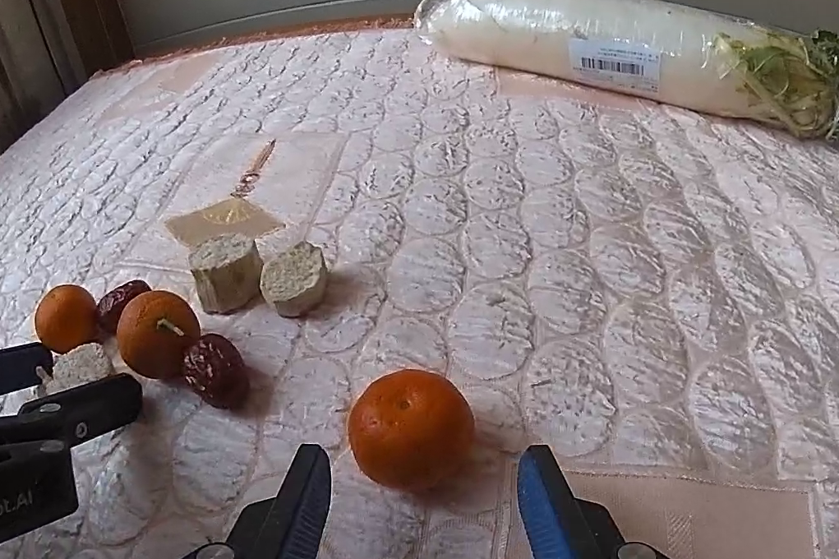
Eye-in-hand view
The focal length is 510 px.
Quick check: width of the orange at [409, 428] in mm? Use a full sentence.
The span of the orange at [409, 428] from edge to edge is 34 millimeters.

Estimate the distance from the camera to the orange at [409, 428]. (in mm) Use a full sentence.
The estimated depth of the orange at [409, 428] from the camera is 127 millimeters.

